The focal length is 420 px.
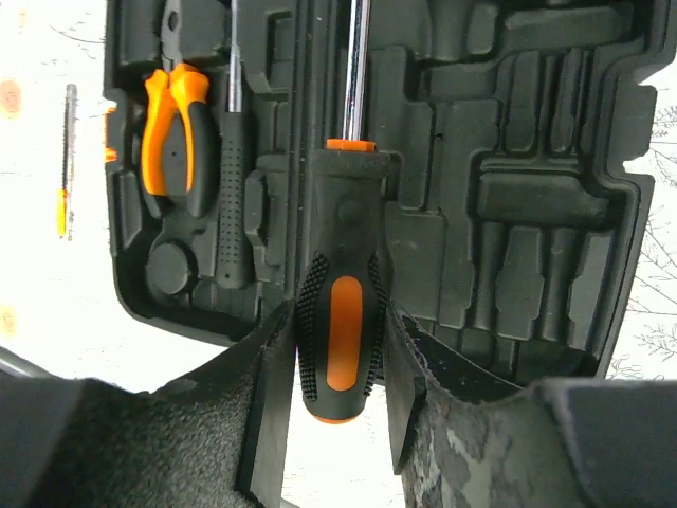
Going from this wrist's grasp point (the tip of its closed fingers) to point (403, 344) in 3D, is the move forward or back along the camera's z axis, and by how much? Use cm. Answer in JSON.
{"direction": "back", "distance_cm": 4.8}

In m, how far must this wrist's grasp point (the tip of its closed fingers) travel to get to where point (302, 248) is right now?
0.08

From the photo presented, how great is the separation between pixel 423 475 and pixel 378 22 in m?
0.21

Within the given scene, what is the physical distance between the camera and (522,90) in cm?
17.9

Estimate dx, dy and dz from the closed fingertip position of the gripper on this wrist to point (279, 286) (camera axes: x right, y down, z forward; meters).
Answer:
(-0.036, -0.002, 0.095)

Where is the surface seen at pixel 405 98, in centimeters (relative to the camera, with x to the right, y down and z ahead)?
(3.1, -7.7, 19.9)

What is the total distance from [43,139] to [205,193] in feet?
0.66

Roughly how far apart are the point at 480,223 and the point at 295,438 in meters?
0.18

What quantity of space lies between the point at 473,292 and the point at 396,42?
129 millimetres

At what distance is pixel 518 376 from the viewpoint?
0.20 metres

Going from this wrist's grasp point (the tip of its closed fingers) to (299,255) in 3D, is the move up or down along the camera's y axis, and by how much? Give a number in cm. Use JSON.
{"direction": "up", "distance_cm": 2.0}

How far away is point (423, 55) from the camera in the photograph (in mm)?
201

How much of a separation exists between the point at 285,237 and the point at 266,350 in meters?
0.13

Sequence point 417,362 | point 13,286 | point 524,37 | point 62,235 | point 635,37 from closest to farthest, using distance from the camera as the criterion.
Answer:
point 417,362 < point 635,37 < point 524,37 < point 62,235 < point 13,286

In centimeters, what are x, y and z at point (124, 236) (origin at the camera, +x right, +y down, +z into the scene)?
(-14.7, -1.5, 27.8)

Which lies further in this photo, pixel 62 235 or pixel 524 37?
pixel 62 235

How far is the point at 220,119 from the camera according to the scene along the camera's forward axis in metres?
0.25

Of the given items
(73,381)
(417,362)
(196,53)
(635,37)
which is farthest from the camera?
(196,53)

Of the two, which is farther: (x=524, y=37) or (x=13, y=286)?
(x=13, y=286)

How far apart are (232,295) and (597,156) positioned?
0.21 metres

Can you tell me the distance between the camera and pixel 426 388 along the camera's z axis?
0.08 meters

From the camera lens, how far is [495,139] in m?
0.18

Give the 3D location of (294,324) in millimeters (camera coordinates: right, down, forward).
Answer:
(-15, 21, 135)

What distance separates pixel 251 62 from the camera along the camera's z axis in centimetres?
22.8

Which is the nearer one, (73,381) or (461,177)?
(73,381)

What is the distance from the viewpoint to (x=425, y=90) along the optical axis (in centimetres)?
20.7

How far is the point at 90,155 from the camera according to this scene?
32.4cm
